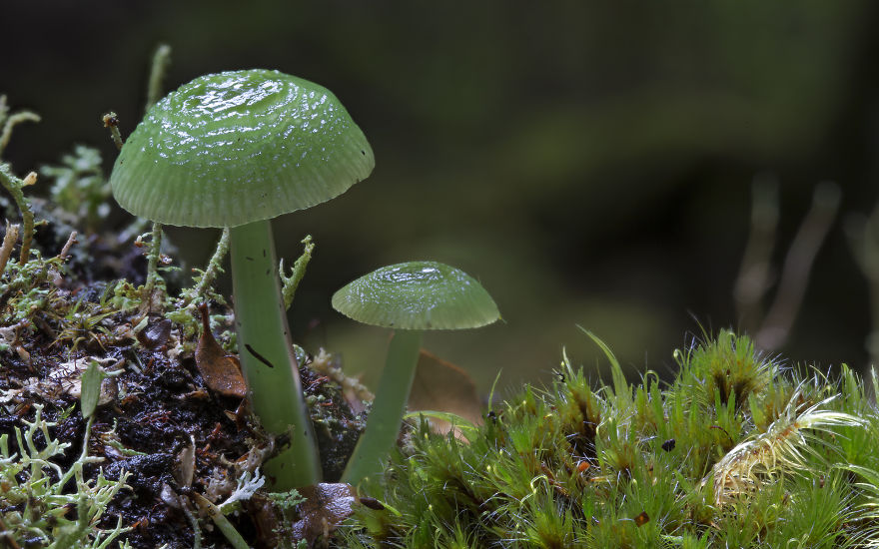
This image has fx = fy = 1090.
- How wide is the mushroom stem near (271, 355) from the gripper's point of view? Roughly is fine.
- Probably around 4 millimetres.
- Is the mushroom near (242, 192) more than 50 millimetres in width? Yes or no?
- no
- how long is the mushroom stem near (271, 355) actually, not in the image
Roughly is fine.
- Estimated 23 millimetres.
